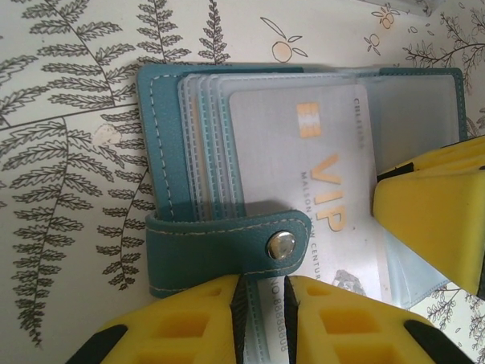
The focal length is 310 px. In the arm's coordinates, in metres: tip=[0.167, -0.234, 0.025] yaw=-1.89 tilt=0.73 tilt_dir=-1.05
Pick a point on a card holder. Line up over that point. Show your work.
Card holder: at (164, 142)
Going straight down, the gripper lands at: (262, 287)
Gap right in the picture ~ -0.029 m
Gap up in the picture ~ 0.043 m
Picture right, in the arm's axes = (cos(yaw), sin(yaw)) = (cos(-1.89), sin(-1.89)) = (-0.314, -0.949)
Picture up, in the arm's axes = (-sin(yaw), cos(yaw)) = (0.949, -0.314)
Move = gap right * picture right + gap up * picture up = -0.029 * (-0.314, -0.949) + 0.043 * (0.949, -0.314) = (0.050, 0.014) m
Target = tip + move = (0.167, -0.234) + (0.050, 0.014) = (0.217, -0.220) m
Length of the move = sqrt(0.050**2 + 0.014**2) = 0.052 m
Lined up to begin with (within 0.02 m)? 0.052 >= 0.02, so no
